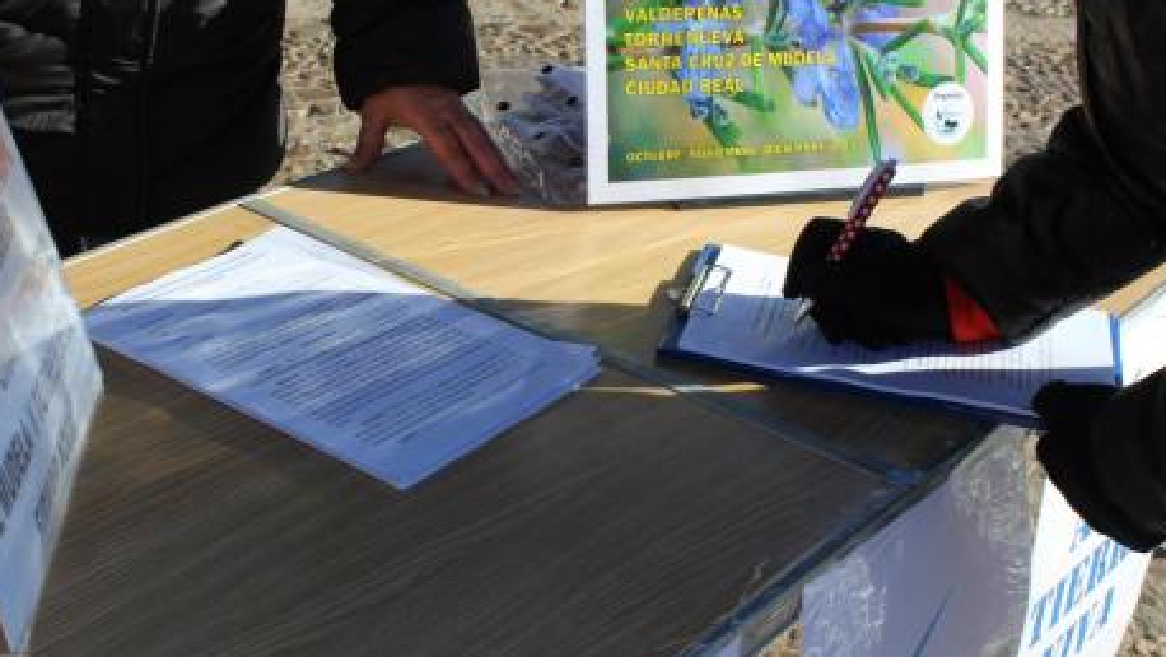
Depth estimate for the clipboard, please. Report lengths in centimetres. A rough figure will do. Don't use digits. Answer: One hundred sixty-five centimetres
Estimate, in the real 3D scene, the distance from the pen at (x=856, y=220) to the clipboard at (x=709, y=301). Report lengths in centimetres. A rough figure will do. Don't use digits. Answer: Twelve centimetres
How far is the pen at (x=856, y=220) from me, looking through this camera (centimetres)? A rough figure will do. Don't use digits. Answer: One hundred sixty centimetres
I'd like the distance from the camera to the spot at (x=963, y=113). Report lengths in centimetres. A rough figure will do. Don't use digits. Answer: One hundred eighty-four centimetres
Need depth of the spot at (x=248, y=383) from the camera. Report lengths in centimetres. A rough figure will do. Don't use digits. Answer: One hundred fifty-two centimetres
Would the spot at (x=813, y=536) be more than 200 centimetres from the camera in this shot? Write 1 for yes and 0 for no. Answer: 0
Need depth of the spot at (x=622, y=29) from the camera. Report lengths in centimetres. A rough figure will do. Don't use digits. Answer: One hundred seventy-six centimetres
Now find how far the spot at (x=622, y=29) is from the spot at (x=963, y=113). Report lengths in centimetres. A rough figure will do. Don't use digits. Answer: Twenty-eight centimetres
